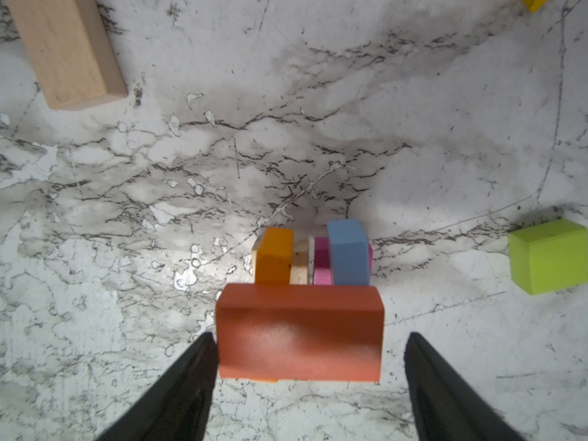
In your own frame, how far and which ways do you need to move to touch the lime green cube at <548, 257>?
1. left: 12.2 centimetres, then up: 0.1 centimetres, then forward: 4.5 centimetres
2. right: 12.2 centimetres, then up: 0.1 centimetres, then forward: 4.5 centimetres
2
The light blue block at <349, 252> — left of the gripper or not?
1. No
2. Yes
1
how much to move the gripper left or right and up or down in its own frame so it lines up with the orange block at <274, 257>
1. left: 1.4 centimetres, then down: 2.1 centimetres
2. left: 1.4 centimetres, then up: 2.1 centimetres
2
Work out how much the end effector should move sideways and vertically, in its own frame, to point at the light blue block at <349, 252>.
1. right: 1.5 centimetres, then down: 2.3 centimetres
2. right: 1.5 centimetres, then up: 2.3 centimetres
2
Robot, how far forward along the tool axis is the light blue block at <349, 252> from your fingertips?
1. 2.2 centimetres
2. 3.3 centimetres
1
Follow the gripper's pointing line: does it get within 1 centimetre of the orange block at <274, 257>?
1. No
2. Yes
1
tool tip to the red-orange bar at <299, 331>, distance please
0.8 centimetres
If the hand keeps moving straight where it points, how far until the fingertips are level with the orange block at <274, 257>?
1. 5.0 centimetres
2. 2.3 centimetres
2
